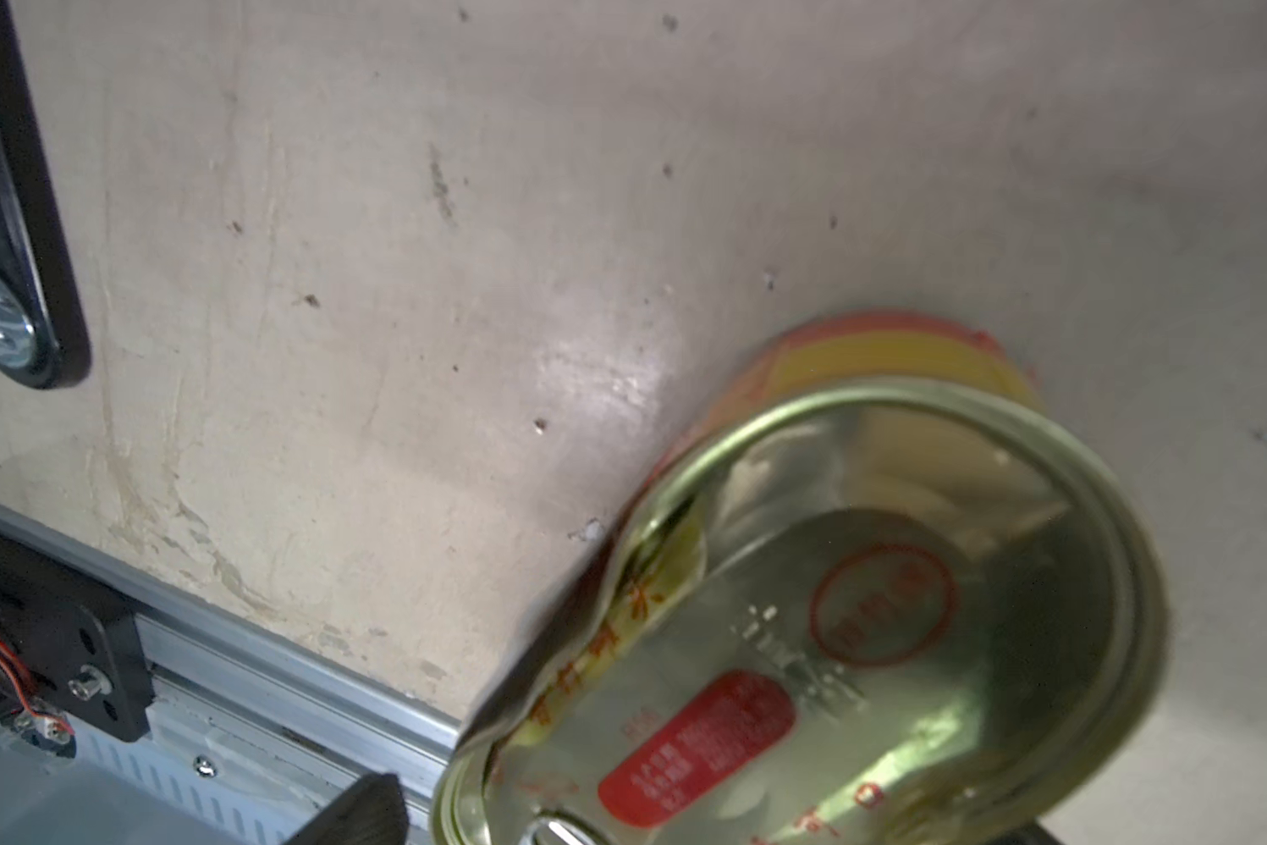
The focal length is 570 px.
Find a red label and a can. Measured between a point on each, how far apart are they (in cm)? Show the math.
Red label: at (735, 720), depth: about 8.7 cm
Can: at (847, 654), depth: about 7.7 cm
Difference across the image: about 1.9 cm
Depth difference = 8.7 - 7.7 = 1.0 cm
Straight-line distance = sqrt(difference across the image^2 + depth difference^2) = sqrt(1.9^2 + 1.0^2) = 2.1 cm
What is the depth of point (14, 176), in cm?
13.2
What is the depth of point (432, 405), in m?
0.13
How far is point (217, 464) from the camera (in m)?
0.16
